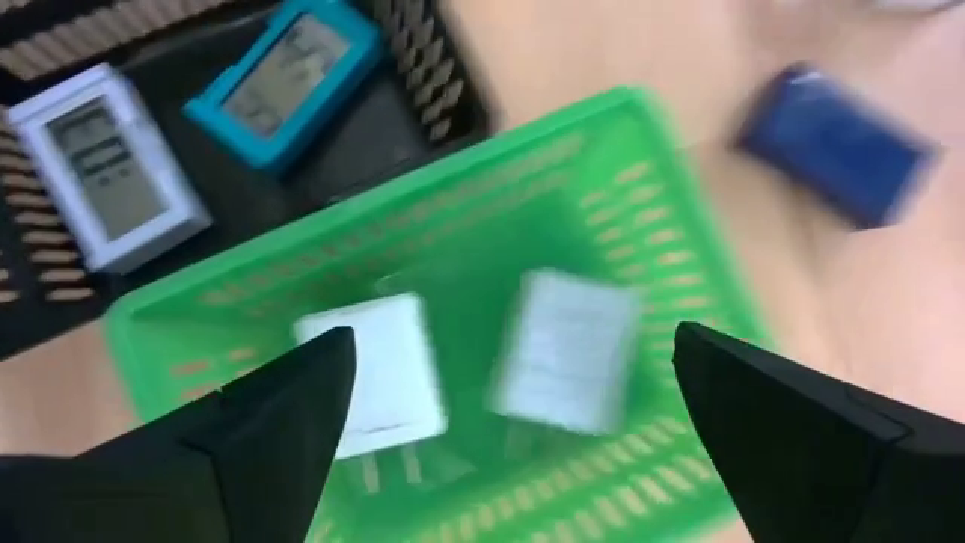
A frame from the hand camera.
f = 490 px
[request] If the blue block near x=816, y=133 were nudged slightly to the left from the camera's view, would the blue block near x=816, y=133 and the blue clock end up closer together or further apart?
[reply] closer together
[request] To open up the sideways distance to the blue clock, should the arm shift right or left as seen by the wrist camera?
[reply] right
[request] Which side of the blue block near x=816, y=133 do I nudge, left or right, so it ends up farther from the middle of the image?
[reply] left
